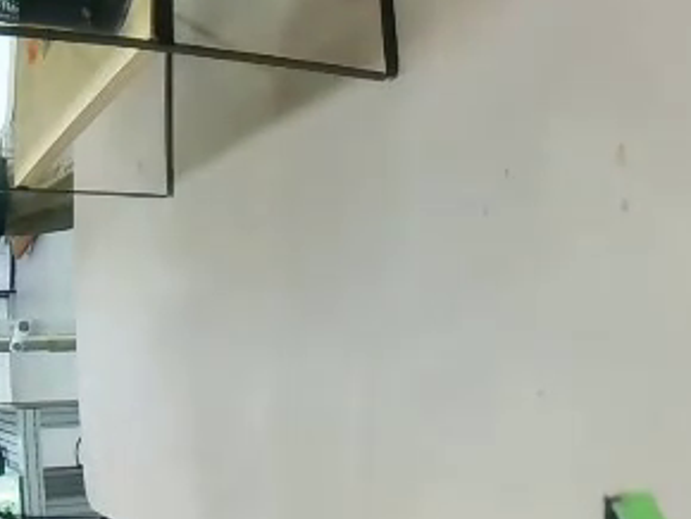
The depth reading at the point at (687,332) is 34.7 cm.
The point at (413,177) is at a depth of 51.5 cm.
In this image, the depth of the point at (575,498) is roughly 40.0 cm.
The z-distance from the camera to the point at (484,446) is 45.8 cm.
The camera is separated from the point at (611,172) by 38.6 cm.
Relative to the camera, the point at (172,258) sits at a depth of 86.0 cm.
